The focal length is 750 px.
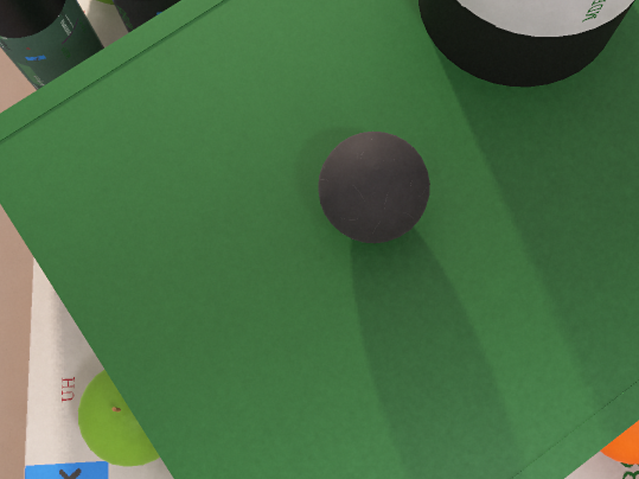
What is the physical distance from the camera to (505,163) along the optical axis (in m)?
0.312

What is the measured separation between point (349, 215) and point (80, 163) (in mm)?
123

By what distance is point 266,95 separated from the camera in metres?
0.324

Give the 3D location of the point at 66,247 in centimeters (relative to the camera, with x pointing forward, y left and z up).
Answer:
(30.7, 10.4, -0.3)

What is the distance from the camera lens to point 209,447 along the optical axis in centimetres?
28.4

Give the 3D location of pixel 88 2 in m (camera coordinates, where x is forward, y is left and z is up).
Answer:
(0.611, 0.187, 0.192)

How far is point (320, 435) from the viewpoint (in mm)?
284

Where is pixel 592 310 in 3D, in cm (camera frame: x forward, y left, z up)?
(29.4, -10.8, -2.8)

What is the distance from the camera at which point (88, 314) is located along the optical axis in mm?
299

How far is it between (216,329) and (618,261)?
0.163m

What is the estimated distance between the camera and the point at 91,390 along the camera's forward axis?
1.540 ft

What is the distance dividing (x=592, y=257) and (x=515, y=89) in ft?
0.259

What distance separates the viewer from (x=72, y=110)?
32.4 centimetres

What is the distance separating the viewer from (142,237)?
30.8 centimetres

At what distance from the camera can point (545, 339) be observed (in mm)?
292
